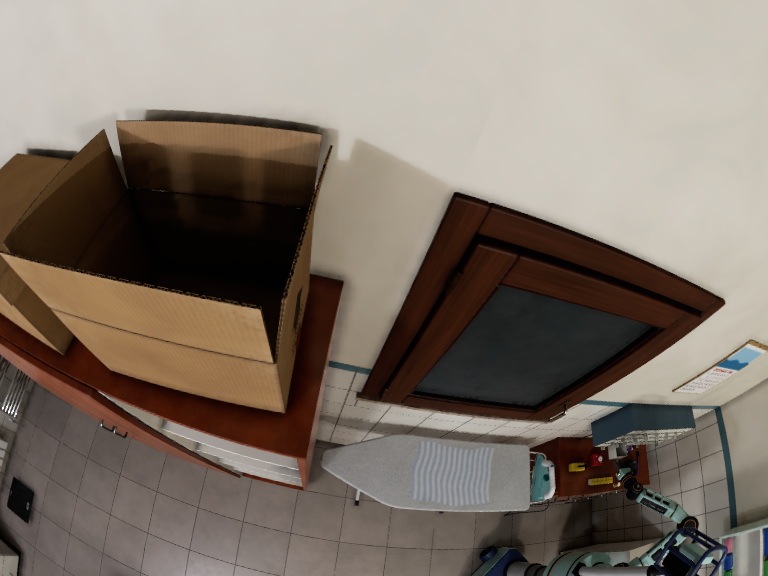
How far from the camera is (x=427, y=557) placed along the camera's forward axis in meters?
1.866

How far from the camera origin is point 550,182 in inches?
19.71

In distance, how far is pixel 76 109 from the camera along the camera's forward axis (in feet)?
1.386

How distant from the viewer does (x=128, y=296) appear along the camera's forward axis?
0.885 ft

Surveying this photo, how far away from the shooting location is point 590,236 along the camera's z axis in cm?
57.4

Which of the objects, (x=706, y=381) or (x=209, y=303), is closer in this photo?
(x=209, y=303)

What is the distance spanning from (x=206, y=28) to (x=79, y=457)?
294.1 centimetres

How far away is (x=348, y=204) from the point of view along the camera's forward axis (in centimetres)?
59.5

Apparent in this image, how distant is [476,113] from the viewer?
0.431 metres

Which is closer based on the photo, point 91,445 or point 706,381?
point 706,381

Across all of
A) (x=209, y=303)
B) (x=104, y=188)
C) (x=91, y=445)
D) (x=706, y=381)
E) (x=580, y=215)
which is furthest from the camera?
(x=91, y=445)

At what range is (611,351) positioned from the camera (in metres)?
0.886

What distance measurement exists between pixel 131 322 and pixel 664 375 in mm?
1633

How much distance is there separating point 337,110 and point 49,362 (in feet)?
2.545

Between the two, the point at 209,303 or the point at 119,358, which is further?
the point at 119,358

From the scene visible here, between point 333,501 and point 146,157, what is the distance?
2.303 metres

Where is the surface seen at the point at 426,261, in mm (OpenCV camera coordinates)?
(84, -52, 668)

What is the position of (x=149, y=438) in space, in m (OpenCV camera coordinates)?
(-0.818, 0.525, 0.909)

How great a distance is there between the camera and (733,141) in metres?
0.330

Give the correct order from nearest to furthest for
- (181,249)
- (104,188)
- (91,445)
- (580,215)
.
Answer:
(104,188) → (580,215) → (181,249) → (91,445)

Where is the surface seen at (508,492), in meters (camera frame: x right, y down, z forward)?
(0.646, 1.062, 1.465)

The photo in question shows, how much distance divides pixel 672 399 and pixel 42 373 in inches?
95.86

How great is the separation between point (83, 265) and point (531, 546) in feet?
10.213
